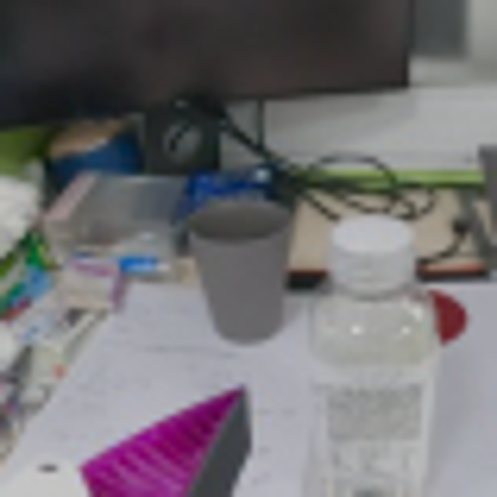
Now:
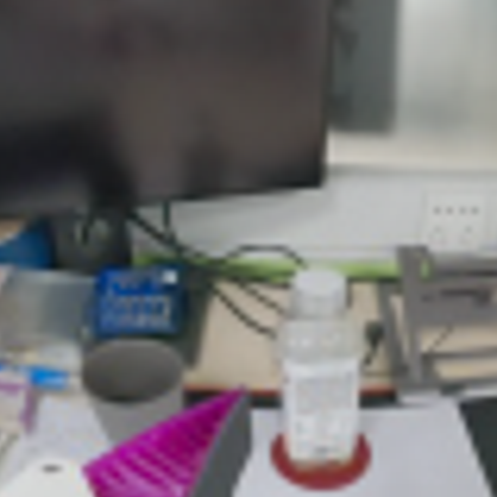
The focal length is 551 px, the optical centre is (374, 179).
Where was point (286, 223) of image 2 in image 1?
[372, 130]
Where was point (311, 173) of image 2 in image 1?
[399, 73]
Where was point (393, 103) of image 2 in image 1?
[466, 26]
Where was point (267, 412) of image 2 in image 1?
hidden
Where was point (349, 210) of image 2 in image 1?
[431, 117]
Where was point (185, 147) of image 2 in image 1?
[281, 47]
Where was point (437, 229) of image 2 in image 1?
out of view
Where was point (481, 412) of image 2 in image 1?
out of view
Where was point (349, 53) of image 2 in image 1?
out of view
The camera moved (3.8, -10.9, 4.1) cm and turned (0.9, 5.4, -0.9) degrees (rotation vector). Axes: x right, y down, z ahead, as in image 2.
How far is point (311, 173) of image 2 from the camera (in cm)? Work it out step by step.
Match in image 1: (399, 73)
Lens distortion: small
Corrected for the turn = (399, 73) rotated by (-0.9, -5.4, 0.9) degrees = (349, 82)
Disparity in y = 82 - 173 = -91 px
Pixels from centre = 82 - 179 = -97 px
Depth = (focal length · move down - pixels from centre · move ahead) / disparity = (551 · (-10.9) - (-97) · 4.1) / (-91) = (-6005.9 - (-397.7)) / (-91) = -5608.2 / (-91) = 61.6 cm
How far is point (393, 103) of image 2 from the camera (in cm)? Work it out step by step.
Match in image 1: (466, 26)
Lens distortion: too large to triangulate
Depth by eye ≈ 67.5 cm
